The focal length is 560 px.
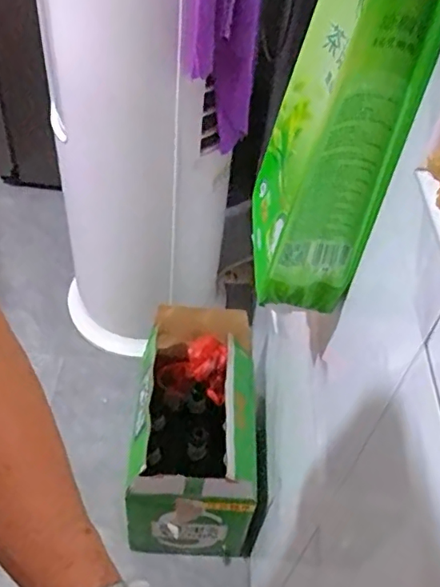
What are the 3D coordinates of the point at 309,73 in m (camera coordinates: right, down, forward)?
(0.080, -0.199, 0.505)

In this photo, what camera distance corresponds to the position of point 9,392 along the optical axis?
1.067ft

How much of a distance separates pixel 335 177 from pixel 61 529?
12.95 inches

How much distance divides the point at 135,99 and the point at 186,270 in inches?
19.08

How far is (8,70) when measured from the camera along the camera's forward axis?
56.04 inches

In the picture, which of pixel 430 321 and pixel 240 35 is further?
pixel 240 35

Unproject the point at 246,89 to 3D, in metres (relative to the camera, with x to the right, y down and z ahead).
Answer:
(0.043, -0.331, 0.906)

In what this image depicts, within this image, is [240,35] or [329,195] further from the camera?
[240,35]

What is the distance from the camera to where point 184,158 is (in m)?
1.050

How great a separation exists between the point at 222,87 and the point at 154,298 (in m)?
0.525

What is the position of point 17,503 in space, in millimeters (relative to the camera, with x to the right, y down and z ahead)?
(-116, 120, 324)

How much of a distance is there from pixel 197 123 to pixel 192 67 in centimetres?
13.2

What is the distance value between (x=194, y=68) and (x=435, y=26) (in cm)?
57.1

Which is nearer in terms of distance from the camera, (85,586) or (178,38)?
(85,586)

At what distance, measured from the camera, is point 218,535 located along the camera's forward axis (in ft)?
3.479

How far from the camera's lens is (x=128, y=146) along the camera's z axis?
1.027 metres

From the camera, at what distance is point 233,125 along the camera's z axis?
3.180 ft

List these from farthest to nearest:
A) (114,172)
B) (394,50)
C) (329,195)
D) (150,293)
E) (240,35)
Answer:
(150,293), (114,172), (240,35), (329,195), (394,50)

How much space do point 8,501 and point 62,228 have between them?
1418mm

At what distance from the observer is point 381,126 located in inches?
17.10

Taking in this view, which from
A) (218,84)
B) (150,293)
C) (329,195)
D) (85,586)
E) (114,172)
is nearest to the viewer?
(85,586)

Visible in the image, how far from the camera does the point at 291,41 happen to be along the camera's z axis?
3.454 ft

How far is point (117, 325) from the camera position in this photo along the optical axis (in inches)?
56.41
